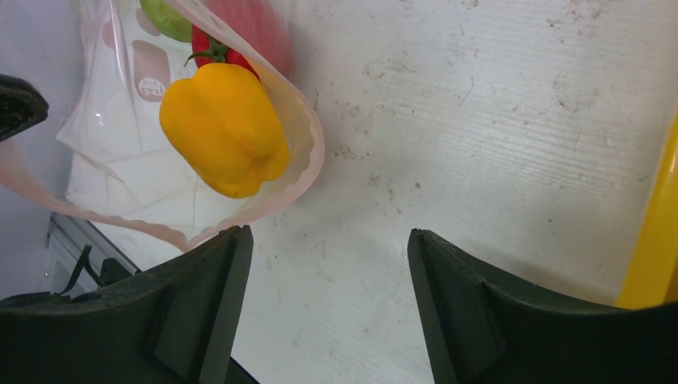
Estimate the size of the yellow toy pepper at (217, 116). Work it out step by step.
Real size ≈ 8.2 cm
Edge pixels: (193, 77), (260, 186)
Apparent size = √((260 - 193)² + (186 - 77)²) = 128 px
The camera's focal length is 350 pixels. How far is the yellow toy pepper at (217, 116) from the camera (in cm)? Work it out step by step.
Distance = focal length · real size / apparent size = 350 · 8.2 / 128 = 22.4 cm
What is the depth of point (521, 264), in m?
0.205
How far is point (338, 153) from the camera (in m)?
0.276
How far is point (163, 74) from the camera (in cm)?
28.4
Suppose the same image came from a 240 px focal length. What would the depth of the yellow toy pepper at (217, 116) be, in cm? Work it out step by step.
Distance = focal length · real size / apparent size = 240 · 8.2 / 128 = 15.4 cm
